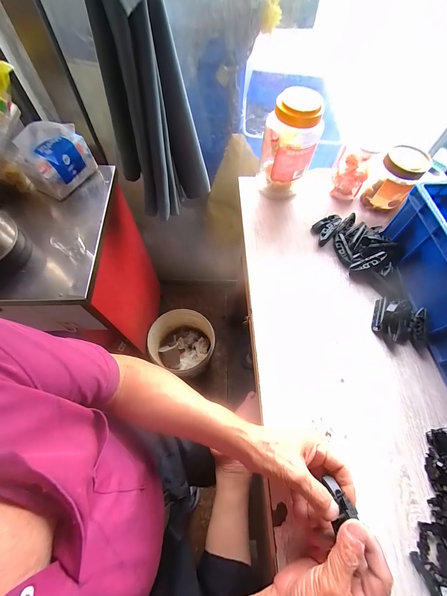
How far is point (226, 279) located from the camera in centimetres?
126.2

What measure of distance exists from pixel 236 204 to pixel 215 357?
70.9 cm

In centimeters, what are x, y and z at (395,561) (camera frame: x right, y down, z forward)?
(21.7, 33.4, 25.9)

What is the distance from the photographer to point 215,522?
16.03 inches

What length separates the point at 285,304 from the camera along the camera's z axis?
44.0 cm

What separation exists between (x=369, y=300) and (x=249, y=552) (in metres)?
0.529

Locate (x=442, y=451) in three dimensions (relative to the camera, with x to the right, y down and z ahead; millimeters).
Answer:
(322, 228, 316)

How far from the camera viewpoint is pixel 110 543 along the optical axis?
23.2 cm

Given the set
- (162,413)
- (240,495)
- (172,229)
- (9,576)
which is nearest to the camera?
(9,576)

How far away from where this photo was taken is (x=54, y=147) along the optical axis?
0.606 m

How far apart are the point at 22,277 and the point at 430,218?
0.779 metres

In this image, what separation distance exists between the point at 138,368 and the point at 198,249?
3.169ft

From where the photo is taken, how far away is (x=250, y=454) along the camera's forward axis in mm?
256

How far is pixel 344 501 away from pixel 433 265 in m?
0.417

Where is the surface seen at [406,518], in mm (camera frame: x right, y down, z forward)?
(247, 298, 282)

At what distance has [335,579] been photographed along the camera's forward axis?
0.194 m

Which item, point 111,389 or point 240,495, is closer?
point 111,389

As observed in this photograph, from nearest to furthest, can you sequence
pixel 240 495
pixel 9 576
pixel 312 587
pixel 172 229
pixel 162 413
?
pixel 9 576 < pixel 312 587 < pixel 162 413 < pixel 240 495 < pixel 172 229

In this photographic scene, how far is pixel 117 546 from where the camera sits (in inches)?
9.33

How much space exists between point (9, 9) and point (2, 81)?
11.8cm

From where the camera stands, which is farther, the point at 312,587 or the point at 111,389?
the point at 111,389

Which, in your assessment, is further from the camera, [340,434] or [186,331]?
[186,331]

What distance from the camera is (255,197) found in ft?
1.867
